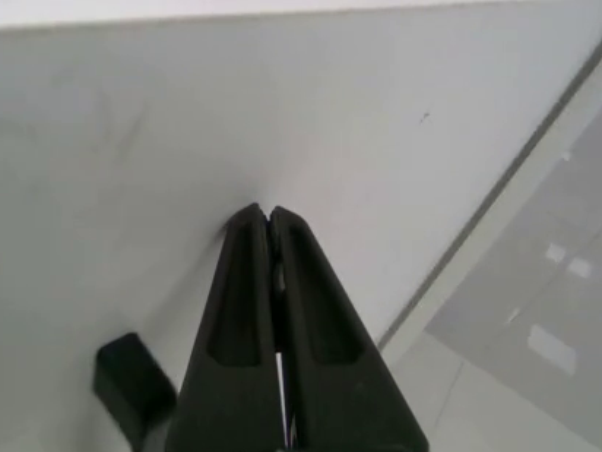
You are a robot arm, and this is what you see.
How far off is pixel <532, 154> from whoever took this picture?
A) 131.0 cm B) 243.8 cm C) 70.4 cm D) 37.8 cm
D

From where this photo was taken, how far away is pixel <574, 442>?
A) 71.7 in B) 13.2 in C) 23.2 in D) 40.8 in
D

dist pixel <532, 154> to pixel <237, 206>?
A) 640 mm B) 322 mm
B

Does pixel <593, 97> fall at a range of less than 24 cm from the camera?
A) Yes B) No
B

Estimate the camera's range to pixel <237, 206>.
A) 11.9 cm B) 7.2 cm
A

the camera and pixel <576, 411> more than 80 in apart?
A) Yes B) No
B

